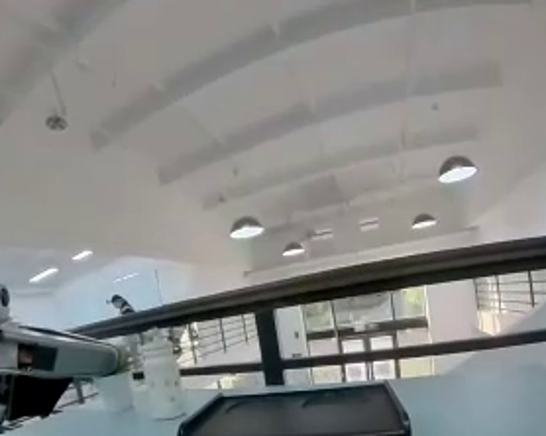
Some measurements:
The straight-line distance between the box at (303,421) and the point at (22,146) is 14.0 ft.
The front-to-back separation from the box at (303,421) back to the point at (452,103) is 13.8 ft.
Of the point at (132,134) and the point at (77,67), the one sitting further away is the point at (132,134).
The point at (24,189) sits 10.7 ft from the camera.
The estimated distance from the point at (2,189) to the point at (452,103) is 20.6 ft.
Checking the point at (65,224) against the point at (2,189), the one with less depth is the point at (2,189).
